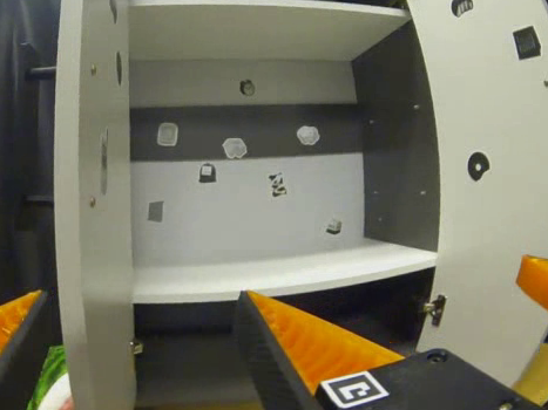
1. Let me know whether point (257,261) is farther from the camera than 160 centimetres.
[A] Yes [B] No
[B] No
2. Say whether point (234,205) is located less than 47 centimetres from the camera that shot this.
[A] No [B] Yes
[A] No
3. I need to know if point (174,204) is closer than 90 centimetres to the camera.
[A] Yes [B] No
[A] Yes
